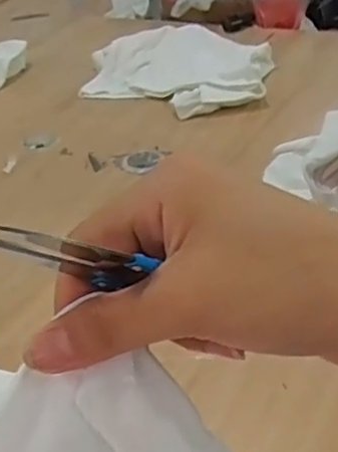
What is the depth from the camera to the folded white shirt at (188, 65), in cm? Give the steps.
Edges: (93, 53), (267, 92)
True span parallel to the image plane ~ 33.4 cm
Span in the image = sqrt((267 - 93)**2 + (92 - 53)**2) = 178 px
Focal length ~ 630 px
Distance = focal length * true span / span in the image = 630 * 33.4 / 178 = 118.2 cm
